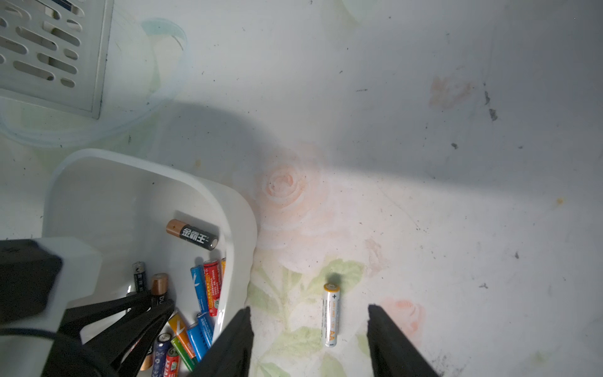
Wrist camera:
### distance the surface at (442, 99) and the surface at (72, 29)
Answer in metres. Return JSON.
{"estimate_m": 0.336}

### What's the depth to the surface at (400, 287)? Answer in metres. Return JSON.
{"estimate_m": 0.181}

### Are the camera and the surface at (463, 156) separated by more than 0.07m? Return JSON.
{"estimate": true}

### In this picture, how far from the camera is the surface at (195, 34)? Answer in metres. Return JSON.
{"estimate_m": 0.207}

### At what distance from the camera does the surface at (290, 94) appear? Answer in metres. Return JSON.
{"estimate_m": 0.191}

